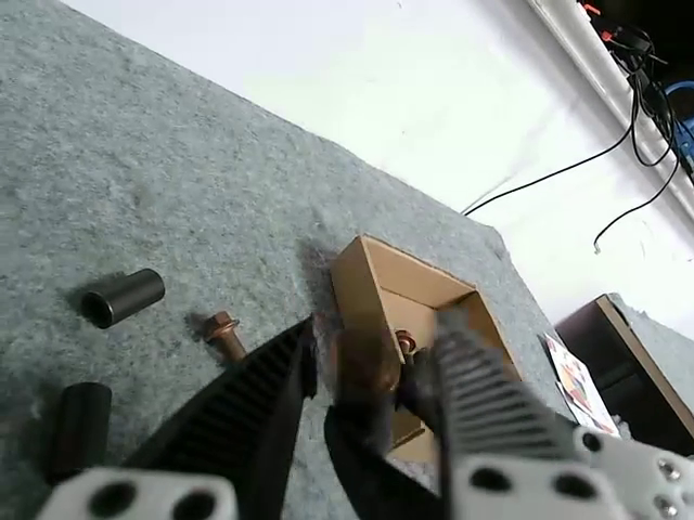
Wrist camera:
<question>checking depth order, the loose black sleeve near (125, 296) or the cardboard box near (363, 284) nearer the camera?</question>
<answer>the loose black sleeve</answer>
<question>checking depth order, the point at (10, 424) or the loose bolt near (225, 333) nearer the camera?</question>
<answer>the point at (10, 424)</answer>
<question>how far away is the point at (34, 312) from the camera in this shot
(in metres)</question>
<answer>roughly 0.203 m</answer>
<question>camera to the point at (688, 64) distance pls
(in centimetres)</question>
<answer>roughly 71.3 cm</answer>
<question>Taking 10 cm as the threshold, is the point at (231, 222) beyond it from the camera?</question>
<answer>yes</answer>
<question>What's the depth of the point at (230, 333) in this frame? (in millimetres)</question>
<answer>roughly 254 mm</answer>
